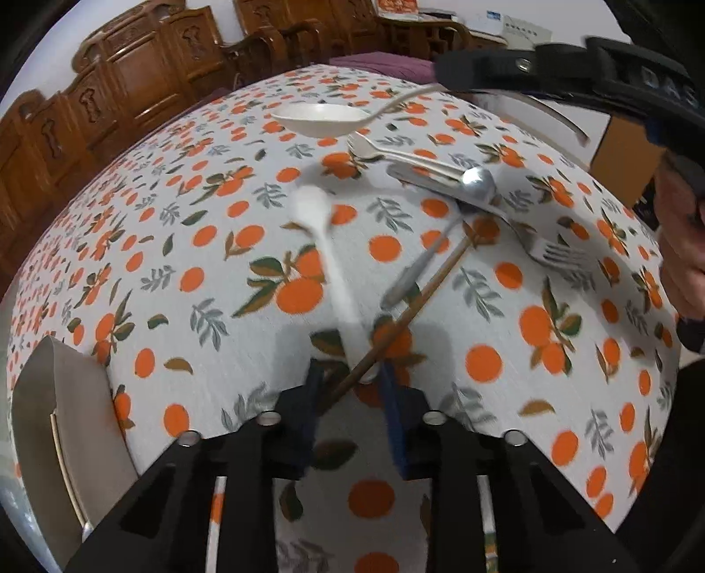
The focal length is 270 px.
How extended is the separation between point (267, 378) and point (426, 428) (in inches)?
3.47

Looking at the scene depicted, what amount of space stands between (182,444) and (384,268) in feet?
0.445

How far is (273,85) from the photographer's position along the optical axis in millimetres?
384

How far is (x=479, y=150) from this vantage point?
224 millimetres

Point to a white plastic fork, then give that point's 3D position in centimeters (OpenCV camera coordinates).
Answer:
[366, 148], at (1.3, -14.2, 22.5)

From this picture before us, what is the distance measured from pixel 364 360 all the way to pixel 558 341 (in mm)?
119

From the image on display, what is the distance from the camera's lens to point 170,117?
703 mm

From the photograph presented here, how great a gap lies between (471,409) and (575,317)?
0.327 feet

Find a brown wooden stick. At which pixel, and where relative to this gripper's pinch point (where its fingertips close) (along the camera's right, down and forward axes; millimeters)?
(423, 300), offset (40, -35, 17)

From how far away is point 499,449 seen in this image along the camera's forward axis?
6.4 cm

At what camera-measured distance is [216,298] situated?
0.514ft

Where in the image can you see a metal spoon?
[478, 181]

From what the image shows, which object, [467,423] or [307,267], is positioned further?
[307,267]

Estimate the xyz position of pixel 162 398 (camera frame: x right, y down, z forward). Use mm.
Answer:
(-114, 59, 126)

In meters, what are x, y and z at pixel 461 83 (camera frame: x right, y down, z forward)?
(0.045, -0.088, 0.077)

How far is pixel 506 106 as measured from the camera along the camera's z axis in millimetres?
1129

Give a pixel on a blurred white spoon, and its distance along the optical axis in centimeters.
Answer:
(315, 212), 18.6 centimeters

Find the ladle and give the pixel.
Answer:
(320, 119)

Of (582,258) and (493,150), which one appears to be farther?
(493,150)

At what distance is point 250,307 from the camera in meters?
0.152

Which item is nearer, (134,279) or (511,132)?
(134,279)

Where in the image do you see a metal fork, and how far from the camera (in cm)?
[562, 258], 15.5 cm

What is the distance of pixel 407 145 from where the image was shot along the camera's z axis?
0.748 ft
